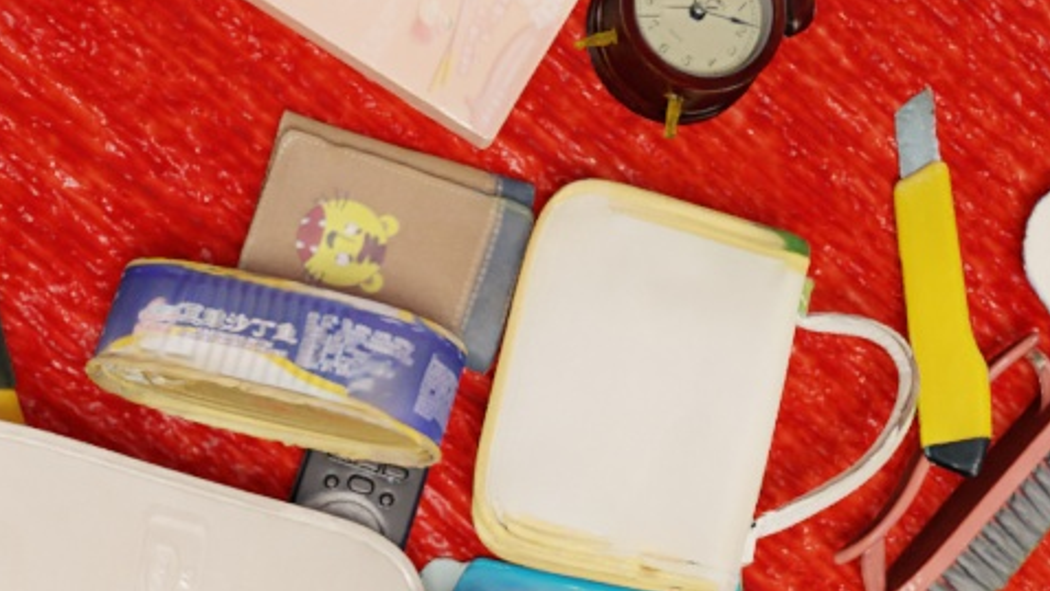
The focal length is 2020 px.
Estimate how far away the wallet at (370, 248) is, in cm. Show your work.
Opposite edges: (257, 203), (516, 280)
Real size parallel to the image plane ≈ 11.5 cm
Apparent size = sqrt((516 - 257)^2 + (280 - 203)^2) = 270 px
Depth = focal length * real size / apparent size = 2020 * 11.5 / 270 = 86.0 cm
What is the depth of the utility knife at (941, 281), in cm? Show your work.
Opposite edges: (919, 92), (960, 473)
Real size parallel to the image plane ≈ 17.3 cm
Apparent size = sqrt((960 - 919)^2 + (473 - 92)^2) = 383 px
Depth = focal length * real size / apparent size = 2020 * 17.3 / 383 = 91.2 cm
